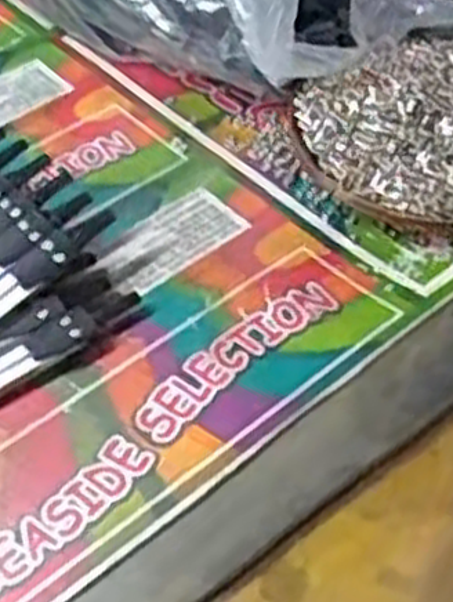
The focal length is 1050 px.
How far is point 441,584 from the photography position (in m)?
0.289

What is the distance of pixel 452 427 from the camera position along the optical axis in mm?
319

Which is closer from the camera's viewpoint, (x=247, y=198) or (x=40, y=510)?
(x=40, y=510)

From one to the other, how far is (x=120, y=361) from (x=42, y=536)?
0.065 metres

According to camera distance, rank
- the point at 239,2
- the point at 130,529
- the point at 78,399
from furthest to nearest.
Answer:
the point at 239,2
the point at 78,399
the point at 130,529

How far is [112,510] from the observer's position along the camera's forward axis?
305mm

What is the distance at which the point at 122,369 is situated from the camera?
1.115 feet

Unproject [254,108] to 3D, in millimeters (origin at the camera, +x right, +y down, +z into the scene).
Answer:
(12, -80, 432)

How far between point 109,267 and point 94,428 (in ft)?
0.229

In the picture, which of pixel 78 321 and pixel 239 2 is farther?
pixel 239 2

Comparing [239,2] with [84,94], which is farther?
[84,94]

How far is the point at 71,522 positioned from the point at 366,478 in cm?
8.5

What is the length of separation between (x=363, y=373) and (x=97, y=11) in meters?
0.202

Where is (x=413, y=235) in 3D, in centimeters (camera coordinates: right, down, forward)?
(6.7, -2.3, 37.2)

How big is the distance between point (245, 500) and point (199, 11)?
195 millimetres

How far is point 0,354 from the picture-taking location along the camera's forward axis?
339 mm

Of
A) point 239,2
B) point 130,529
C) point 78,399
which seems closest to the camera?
point 130,529

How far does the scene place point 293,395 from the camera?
32.7cm

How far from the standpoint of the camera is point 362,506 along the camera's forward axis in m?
0.303

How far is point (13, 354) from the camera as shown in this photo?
33.9 centimetres

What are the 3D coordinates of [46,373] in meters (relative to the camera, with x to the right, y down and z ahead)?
(-0.058, 0.023, 0.341)

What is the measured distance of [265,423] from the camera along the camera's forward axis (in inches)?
12.63

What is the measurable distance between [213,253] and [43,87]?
0.125 meters
